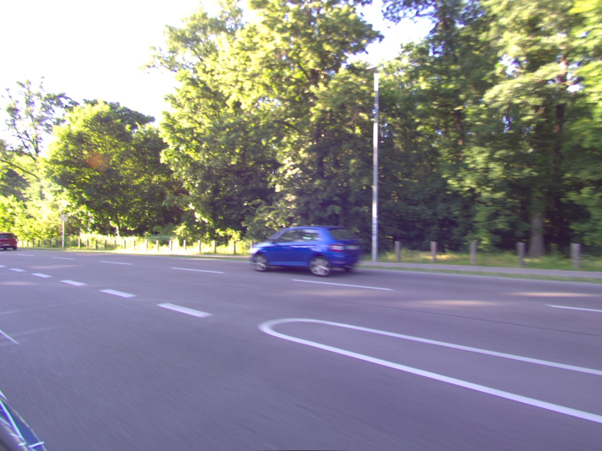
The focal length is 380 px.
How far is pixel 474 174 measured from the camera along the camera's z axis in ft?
56.8

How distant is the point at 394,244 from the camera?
10.6 m

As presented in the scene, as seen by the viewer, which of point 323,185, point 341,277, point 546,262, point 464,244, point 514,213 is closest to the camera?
point 341,277

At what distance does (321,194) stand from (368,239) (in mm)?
10063

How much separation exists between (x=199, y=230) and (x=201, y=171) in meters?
4.71

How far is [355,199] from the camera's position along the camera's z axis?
1897 centimetres

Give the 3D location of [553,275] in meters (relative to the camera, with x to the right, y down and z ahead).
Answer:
(6.76, 1.31, 9.97)

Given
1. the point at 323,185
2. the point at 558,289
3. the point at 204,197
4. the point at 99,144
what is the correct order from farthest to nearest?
the point at 99,144 → the point at 204,197 → the point at 323,185 → the point at 558,289

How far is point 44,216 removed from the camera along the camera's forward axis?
41.7 m

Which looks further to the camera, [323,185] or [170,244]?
[170,244]

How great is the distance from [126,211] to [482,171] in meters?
30.1

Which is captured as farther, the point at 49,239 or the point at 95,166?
the point at 49,239

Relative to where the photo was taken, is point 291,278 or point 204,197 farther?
point 204,197

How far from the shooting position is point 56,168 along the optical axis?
31.0 metres

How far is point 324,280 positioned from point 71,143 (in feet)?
97.6

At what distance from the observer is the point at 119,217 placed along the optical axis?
35.1m

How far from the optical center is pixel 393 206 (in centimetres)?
2023

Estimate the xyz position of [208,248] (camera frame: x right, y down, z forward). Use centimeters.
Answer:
(-673, 165, 2751)

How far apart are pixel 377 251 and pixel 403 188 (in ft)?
40.1

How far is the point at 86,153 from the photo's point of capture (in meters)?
30.6

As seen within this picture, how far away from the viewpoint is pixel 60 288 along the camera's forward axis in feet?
31.4

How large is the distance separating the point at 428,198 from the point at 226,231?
1485 centimetres

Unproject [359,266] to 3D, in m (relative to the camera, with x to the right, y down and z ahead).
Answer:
(1.58, 1.07, 10.02)
